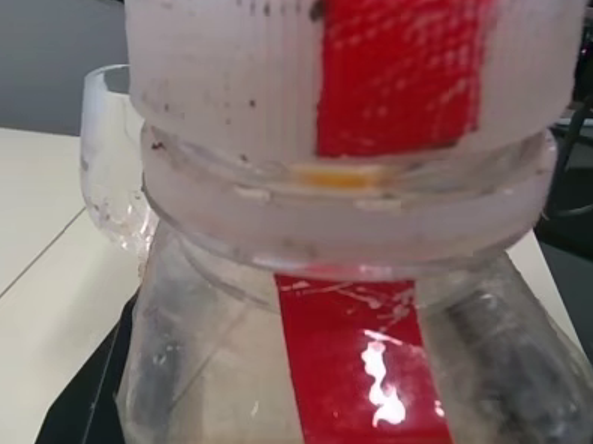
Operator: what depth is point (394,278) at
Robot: ~6.2 centimetres
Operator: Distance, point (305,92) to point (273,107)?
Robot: ~0.4 centimetres
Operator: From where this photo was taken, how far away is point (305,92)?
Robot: ~6.1 centimetres
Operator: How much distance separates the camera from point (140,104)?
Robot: ~6.4 centimetres
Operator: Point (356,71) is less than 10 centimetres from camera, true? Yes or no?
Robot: yes
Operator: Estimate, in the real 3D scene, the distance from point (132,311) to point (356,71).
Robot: ~4.1 centimetres
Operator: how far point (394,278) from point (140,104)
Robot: ~3.3 centimetres
